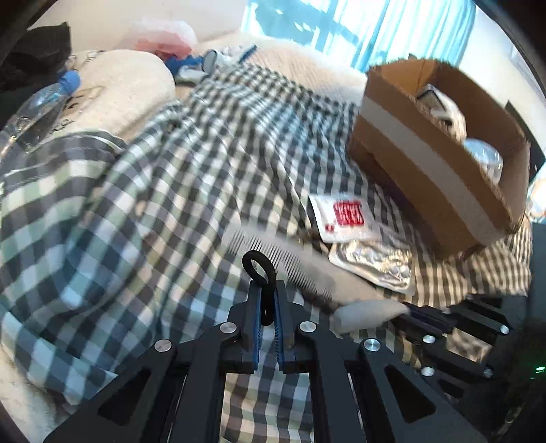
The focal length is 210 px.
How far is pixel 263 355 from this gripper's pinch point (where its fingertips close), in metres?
0.053

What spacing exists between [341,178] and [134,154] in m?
0.203

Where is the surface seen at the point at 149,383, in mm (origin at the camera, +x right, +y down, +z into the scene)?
(-36, 46, 45)

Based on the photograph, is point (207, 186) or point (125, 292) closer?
point (125, 292)

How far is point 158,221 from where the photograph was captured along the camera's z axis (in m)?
0.134

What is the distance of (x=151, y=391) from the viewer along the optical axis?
4.2 cm

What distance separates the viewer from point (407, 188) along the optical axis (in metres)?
0.199

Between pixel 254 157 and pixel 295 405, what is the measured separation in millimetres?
224

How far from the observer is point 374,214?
8.26 inches

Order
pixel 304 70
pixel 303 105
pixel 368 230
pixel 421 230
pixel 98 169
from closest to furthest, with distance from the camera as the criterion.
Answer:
pixel 98 169
pixel 368 230
pixel 421 230
pixel 303 105
pixel 304 70

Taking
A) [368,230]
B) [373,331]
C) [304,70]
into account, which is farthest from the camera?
[304,70]

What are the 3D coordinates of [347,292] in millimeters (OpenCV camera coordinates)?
(67, 47, 156)

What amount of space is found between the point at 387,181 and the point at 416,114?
0.344 ft

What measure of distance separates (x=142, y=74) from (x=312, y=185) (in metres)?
0.268

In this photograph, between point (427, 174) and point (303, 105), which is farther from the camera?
point (303, 105)

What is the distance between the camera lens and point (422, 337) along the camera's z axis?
112mm

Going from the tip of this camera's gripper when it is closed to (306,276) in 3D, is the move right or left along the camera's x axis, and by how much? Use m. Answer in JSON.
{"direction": "right", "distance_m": 0.034}

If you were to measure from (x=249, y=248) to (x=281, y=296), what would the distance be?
7.3 cm

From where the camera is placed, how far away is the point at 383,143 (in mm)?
200

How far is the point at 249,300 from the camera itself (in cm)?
9.9

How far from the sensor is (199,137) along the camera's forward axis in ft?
0.635

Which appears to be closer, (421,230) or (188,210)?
(188,210)

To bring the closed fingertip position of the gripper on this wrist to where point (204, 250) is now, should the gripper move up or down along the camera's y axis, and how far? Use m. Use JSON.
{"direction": "up", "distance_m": 0.023}

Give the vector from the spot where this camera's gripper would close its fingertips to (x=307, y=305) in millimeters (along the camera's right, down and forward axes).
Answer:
(34, 22, 28)

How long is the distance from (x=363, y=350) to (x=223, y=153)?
7.61 inches

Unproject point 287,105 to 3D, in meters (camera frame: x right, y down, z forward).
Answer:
(0.038, -0.209, 0.294)

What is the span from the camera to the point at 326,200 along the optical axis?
0.202m
